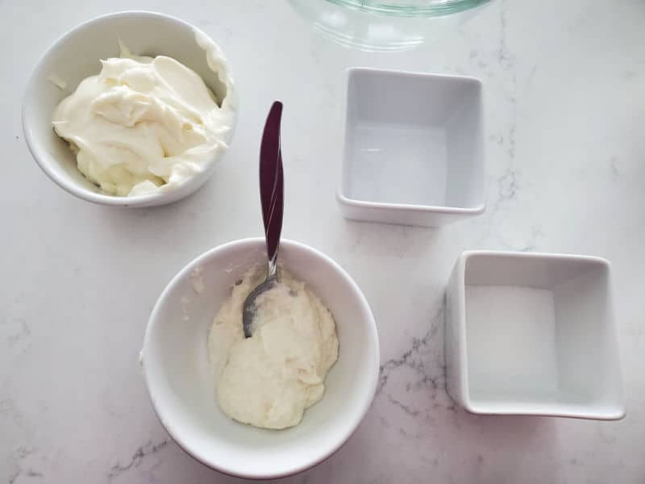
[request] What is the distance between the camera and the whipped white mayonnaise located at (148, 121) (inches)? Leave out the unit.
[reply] 16.1
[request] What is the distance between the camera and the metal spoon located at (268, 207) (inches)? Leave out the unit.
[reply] 15.4
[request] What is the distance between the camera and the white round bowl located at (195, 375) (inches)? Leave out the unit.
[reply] 16.2
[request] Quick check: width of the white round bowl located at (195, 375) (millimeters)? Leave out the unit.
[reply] 123
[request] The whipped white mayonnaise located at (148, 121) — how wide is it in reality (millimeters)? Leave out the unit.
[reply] 94
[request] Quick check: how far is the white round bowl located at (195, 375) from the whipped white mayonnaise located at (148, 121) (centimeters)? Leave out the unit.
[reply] 14.0
